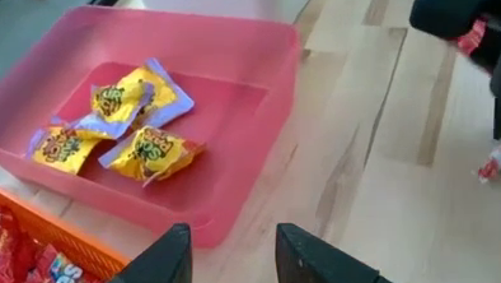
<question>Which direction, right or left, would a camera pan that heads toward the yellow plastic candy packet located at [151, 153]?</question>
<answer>Left</answer>
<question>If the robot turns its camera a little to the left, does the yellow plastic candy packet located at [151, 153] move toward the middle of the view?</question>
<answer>Yes</answer>
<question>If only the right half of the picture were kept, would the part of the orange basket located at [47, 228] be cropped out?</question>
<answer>Yes</answer>
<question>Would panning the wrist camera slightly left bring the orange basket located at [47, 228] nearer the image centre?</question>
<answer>Yes</answer>
